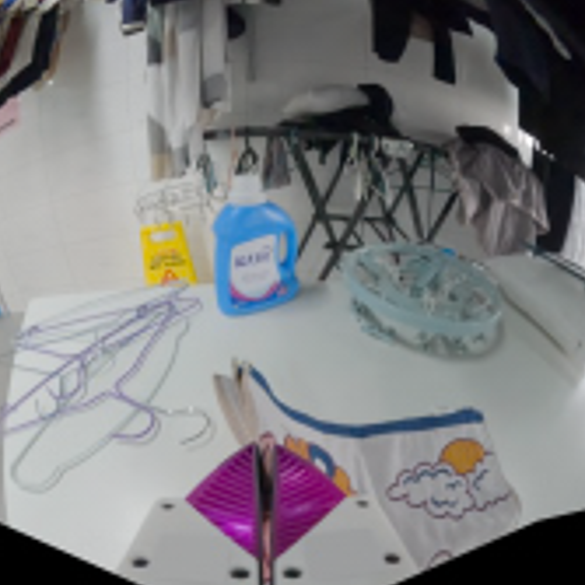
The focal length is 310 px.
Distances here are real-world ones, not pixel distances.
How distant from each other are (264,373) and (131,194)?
57.58 inches

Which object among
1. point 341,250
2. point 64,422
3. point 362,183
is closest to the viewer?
point 64,422

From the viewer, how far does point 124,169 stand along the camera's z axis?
1351 millimetres

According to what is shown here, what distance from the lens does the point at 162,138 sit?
80.0cm

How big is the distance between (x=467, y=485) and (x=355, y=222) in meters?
1.001

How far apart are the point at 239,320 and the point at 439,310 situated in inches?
13.27

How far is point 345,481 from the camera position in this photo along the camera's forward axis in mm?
260

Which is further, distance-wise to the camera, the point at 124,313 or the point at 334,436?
the point at 124,313

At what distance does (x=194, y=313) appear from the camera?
0.527 meters

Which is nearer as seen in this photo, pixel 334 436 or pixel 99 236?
pixel 334 436

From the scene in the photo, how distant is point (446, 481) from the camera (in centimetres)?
25.0

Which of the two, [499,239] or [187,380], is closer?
[187,380]

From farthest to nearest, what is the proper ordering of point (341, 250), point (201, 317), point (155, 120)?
1. point (341, 250)
2. point (155, 120)
3. point (201, 317)

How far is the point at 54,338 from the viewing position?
1.462ft

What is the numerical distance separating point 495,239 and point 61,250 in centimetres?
231.5

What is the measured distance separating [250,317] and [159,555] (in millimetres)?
471

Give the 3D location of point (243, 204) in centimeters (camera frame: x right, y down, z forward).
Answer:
(-7.2, -13.5, 45.2)

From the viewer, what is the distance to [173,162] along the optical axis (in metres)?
0.838

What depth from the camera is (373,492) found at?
24.8cm

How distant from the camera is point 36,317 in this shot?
503 millimetres

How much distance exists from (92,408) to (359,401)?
1.161 feet

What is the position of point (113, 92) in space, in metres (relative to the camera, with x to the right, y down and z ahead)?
(-0.867, -1.080, 1.105)

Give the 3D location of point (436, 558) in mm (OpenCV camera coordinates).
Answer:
(145, 237, 174)
